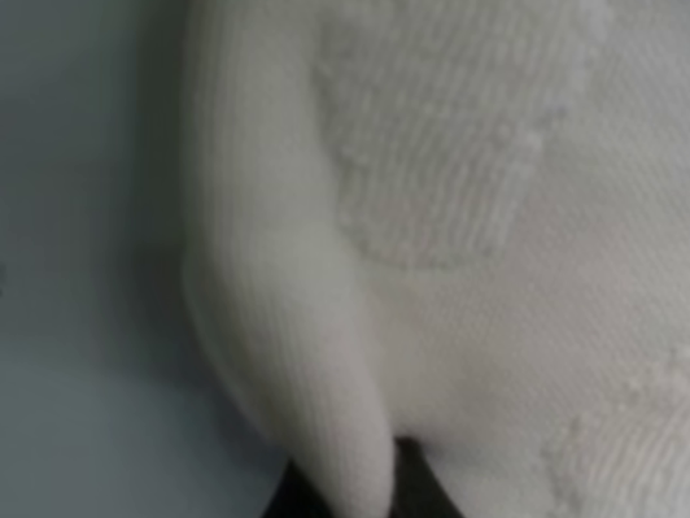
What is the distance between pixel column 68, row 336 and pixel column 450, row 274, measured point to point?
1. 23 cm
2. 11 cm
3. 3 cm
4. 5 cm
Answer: 4.
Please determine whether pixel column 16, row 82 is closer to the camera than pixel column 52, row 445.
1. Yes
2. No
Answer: 1.
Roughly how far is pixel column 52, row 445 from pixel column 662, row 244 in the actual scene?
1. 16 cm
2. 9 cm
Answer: 2.
